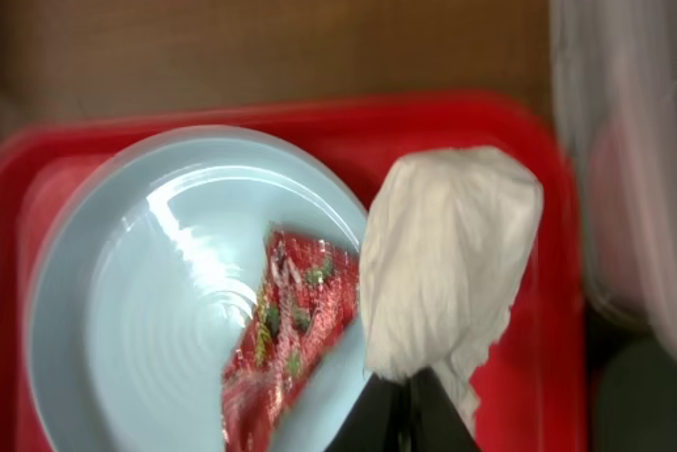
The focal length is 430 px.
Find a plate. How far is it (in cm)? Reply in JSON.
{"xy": [149, 266], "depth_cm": 20.9}
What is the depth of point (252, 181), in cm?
19.9
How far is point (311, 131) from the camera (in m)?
0.201
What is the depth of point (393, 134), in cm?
19.8
